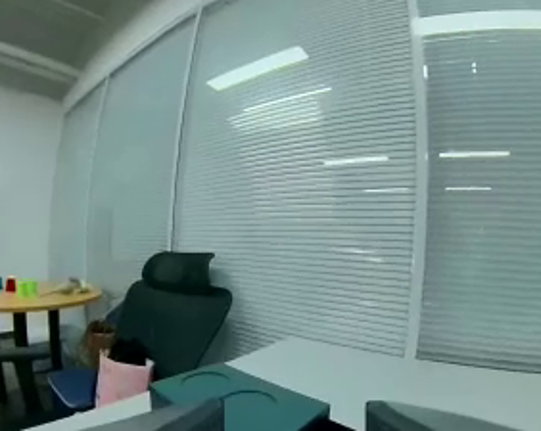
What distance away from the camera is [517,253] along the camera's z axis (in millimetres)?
625

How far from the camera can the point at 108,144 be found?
6.642 feet

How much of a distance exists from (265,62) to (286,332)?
3.690 ft

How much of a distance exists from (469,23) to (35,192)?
3.710 m

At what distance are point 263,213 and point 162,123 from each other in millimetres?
939

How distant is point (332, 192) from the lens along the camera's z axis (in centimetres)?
96.2

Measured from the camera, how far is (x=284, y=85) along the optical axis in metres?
1.150

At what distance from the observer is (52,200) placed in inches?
109.65

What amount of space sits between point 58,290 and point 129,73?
159.4cm

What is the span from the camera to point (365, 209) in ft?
2.911

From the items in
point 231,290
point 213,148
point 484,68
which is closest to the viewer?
point 484,68

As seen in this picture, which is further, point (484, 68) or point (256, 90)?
point (256, 90)

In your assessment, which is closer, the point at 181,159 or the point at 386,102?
the point at 386,102

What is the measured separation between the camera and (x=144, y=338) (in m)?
1.012

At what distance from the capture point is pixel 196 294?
1081 mm

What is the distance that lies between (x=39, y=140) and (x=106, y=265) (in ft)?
6.854

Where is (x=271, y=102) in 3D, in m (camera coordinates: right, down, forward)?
(0.001, -0.464, 1.174)

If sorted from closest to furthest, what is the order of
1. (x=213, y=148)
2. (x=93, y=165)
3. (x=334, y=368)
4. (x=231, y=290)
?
(x=334, y=368) → (x=231, y=290) → (x=213, y=148) → (x=93, y=165)

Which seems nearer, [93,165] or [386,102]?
[386,102]

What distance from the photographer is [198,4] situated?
1610 mm

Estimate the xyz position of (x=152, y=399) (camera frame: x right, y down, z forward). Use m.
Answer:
(-0.193, 0.285, 0.388)

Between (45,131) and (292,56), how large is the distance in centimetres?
310.2

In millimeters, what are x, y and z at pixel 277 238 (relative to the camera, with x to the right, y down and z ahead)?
(24, 84, 1061)
